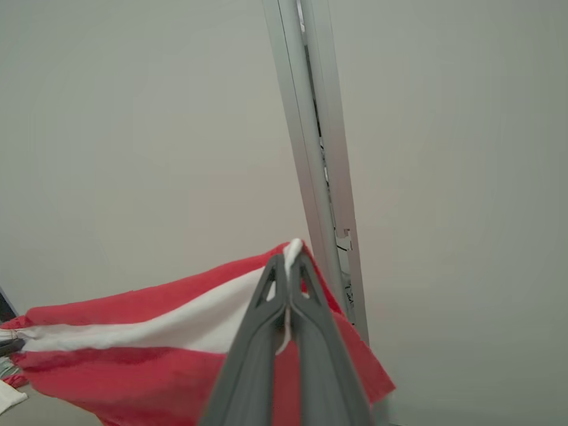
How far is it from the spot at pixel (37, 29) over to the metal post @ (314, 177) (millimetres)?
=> 485 millimetres.
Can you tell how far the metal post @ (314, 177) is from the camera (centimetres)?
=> 39 centimetres.
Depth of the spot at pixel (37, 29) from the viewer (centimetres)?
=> 45 centimetres.
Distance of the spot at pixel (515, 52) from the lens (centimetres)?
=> 28 centimetres.
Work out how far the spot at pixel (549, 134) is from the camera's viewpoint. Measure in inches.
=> 11 inches.
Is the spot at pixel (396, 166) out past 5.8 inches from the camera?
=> Yes.
